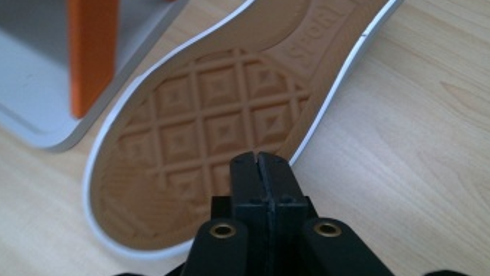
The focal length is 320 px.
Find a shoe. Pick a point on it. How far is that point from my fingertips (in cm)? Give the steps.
Where the fingertips would meet: pixel (255, 173), depth: about 11.2 cm
Shoe: pixel (231, 98), depth: about 15.9 cm
Forward = object depth - fingertip depth = 15.9 - 11.2 = 4.7 cm
Right of the fingertips: about -0.8 cm
Down from the fingertips: about -3.5 cm
Distance = sqrt(forward^2 + right^2 + down^2) = sqrt(4.7^2 + (-0.8)^2 + (-3.5)^2) = 5.9 cm
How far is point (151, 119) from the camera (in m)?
0.165
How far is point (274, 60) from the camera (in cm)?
15.9
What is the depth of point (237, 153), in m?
0.158
